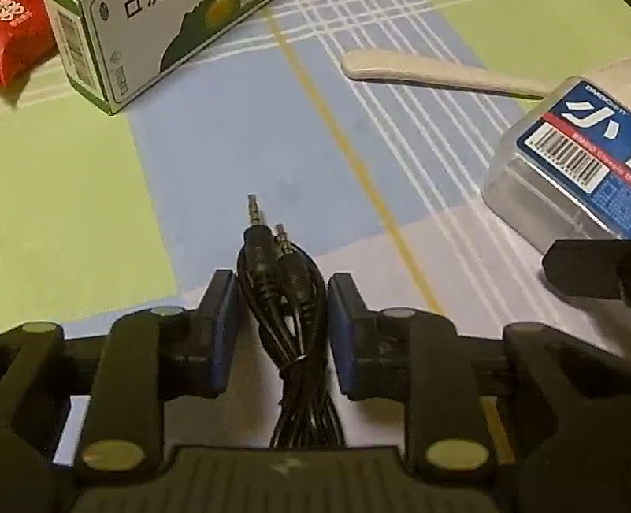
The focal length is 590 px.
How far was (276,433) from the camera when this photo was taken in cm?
14.2

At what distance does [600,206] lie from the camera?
15.7 cm

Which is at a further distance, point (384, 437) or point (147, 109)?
point (147, 109)

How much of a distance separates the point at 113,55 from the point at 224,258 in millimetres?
80

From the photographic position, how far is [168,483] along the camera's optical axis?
0.202 feet

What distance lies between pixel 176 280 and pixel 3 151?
0.283 ft

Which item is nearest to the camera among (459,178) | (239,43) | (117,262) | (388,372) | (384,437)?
(388,372)

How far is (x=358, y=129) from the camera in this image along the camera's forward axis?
206mm

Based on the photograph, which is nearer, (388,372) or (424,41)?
(388,372)

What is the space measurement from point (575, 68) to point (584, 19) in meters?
0.04

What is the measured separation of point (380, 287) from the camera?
17.6 cm

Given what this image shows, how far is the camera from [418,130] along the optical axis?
20.7 cm

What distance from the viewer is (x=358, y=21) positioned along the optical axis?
0.24 metres

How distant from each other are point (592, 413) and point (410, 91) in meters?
0.17

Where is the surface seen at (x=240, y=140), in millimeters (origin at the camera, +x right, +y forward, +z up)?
(-26, 201, 40)

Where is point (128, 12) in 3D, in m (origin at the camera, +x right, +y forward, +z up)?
(-0.063, 0.177, 0.080)

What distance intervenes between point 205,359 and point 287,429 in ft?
0.15

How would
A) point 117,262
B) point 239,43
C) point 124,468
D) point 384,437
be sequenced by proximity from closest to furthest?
point 124,468 < point 384,437 < point 117,262 < point 239,43

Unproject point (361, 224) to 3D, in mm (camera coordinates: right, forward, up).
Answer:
(15, 187, 10)

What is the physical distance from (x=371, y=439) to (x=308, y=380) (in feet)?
0.08

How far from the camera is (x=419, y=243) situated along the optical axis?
18.4cm

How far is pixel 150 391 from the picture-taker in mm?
80

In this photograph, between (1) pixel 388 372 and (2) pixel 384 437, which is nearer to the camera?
(1) pixel 388 372
